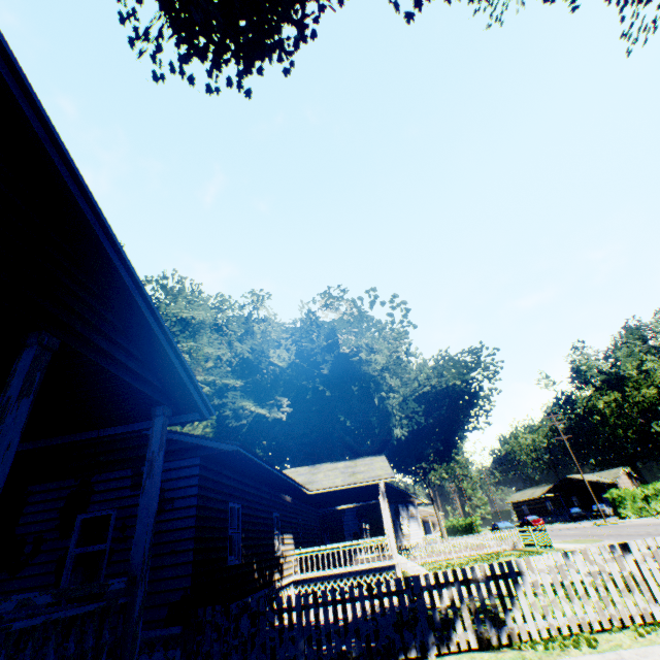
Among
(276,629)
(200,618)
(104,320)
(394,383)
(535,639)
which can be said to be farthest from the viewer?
(394,383)

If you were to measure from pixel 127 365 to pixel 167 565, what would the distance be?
18.1ft

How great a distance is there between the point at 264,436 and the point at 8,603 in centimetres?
3453

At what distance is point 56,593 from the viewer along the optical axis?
337 centimetres

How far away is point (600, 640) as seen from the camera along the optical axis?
5.87m

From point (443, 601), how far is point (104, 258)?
8.64 m

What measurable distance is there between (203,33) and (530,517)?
6153 cm

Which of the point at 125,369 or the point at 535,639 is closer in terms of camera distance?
the point at 125,369

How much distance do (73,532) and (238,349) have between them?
25.0 meters

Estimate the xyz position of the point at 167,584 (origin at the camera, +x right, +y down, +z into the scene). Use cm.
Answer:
(-362, 567, 736)

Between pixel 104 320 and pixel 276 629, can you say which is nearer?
pixel 104 320

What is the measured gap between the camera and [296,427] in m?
25.8

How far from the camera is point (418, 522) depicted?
109ft

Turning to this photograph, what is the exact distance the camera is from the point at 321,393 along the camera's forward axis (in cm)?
2588

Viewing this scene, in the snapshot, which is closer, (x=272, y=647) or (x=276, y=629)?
(x=272, y=647)

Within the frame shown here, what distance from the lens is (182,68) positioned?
802 cm

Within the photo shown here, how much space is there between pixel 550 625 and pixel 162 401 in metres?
8.41

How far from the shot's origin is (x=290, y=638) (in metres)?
6.69

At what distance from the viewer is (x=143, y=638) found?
22.8ft

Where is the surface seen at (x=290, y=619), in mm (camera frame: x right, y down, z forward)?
(-824, 6002, 6848)

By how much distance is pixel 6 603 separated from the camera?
292cm

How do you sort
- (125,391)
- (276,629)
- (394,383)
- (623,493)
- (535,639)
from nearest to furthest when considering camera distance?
(125,391) → (535,639) → (276,629) → (394,383) → (623,493)

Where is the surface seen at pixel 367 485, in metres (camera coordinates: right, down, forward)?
(2.05, 8.47, 18.00)
